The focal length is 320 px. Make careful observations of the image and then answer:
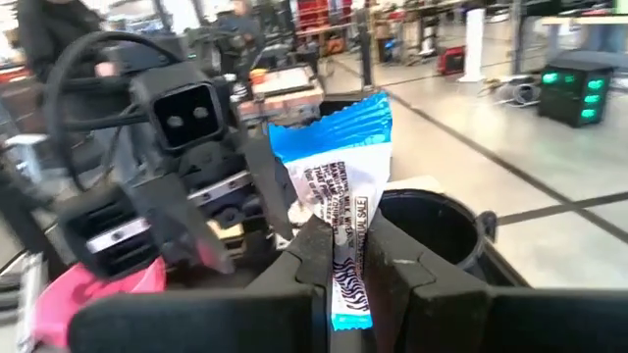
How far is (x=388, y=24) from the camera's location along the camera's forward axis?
5.653m

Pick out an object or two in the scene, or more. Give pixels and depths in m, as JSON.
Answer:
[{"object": "wrapper", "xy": [350, 279], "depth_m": 0.099}, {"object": "blue-and-white candy bar", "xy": [339, 176], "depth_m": 0.092}]

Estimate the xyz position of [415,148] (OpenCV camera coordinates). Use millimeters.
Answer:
(945, -230, 2908)

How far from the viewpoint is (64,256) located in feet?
1.815

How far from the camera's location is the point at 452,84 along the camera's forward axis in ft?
14.562

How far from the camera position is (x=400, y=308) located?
0.066 meters

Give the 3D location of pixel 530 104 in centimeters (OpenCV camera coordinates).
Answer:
(230.1, -73.0, 332.2)

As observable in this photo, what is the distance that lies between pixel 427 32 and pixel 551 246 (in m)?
5.021

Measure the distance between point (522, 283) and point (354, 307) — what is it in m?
0.441

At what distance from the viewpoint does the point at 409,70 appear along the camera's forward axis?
219.51 inches

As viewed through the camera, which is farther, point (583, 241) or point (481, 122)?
point (481, 122)

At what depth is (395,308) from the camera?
6.9 centimetres

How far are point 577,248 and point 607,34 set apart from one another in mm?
2407

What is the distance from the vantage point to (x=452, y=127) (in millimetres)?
3187

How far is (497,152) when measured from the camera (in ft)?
8.463

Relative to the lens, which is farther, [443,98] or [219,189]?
[443,98]

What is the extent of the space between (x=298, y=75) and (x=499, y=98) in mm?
2706
